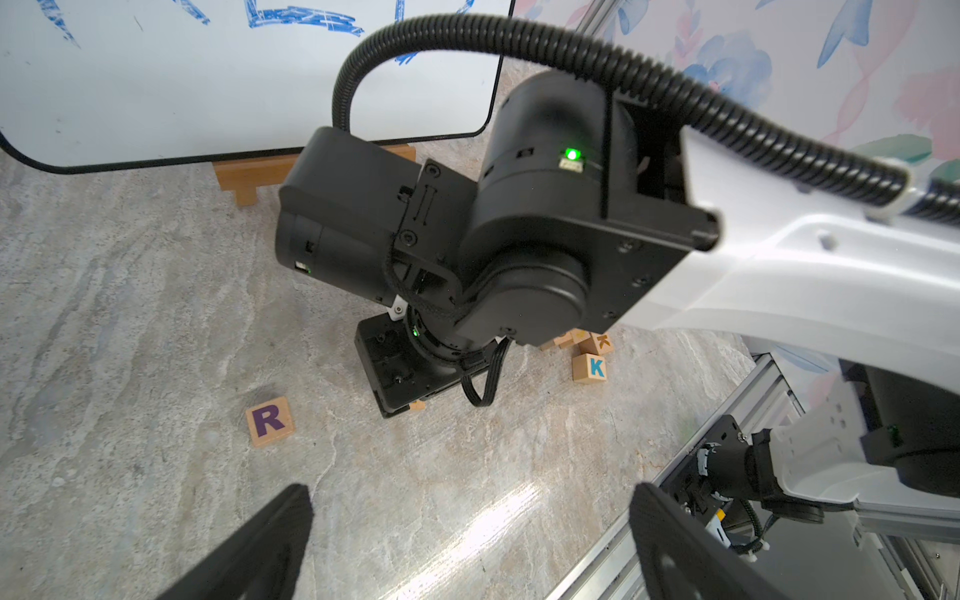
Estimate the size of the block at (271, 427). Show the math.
True size ≈ 3.0 cm
Edges: (263, 403), (276, 441)
Size in the image = √((276 − 263)² + (441 − 403)²) = 40 px
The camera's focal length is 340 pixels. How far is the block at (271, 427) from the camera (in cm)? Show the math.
Depth = focal length × true size / size in the image = 340 × 3.0 / 40 = 25.5 cm
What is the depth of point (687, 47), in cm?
61.2
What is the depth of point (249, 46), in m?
0.260
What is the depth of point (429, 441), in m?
0.342
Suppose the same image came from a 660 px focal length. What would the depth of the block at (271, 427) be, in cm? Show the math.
Depth = focal length × true size / size in the image = 660 × 3.0 / 40 = 49.5 cm
